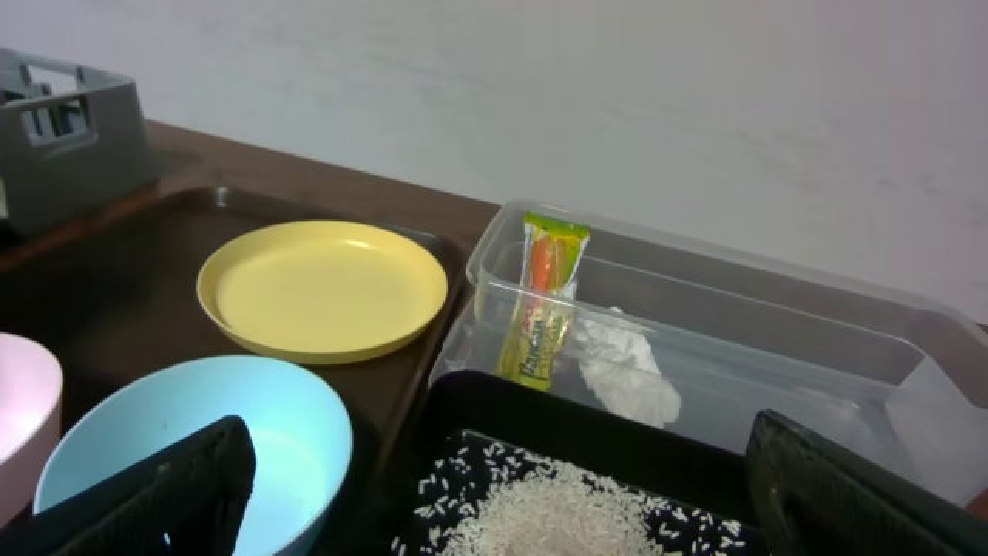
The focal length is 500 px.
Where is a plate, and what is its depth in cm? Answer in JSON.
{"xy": [321, 289], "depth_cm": 40.5}
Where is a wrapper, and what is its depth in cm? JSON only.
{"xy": [542, 301], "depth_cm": 30.7}
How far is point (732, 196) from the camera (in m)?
0.549
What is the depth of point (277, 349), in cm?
32.3
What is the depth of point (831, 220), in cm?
53.6
